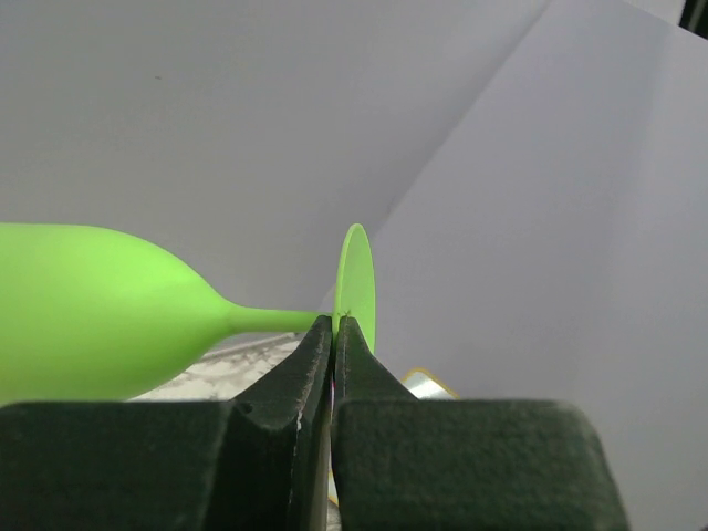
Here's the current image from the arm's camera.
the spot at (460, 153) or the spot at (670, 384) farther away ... the spot at (460, 153)
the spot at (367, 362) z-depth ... 10.1 cm
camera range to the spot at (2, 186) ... 38.8 cm
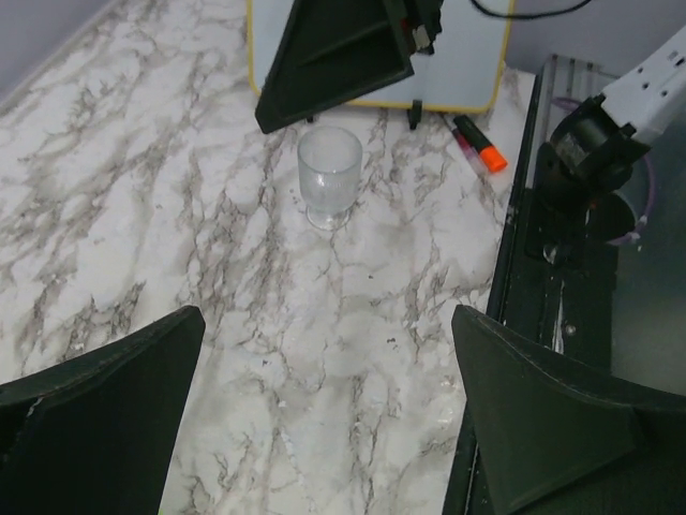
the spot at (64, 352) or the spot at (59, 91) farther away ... the spot at (59, 91)
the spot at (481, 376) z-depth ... 11.9 cm
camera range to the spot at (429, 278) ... 49.9 cm
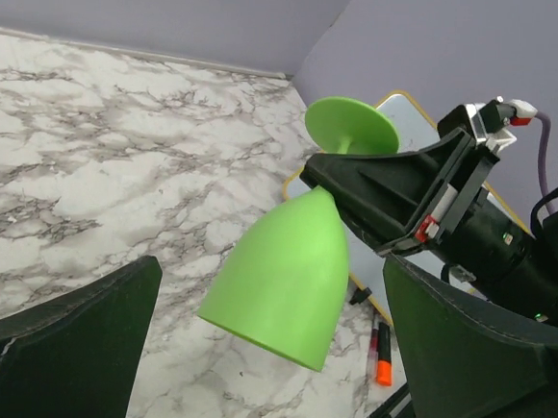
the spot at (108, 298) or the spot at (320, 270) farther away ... the spot at (320, 270)
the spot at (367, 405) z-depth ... 55.2 cm
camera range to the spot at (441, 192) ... 24.9 cm
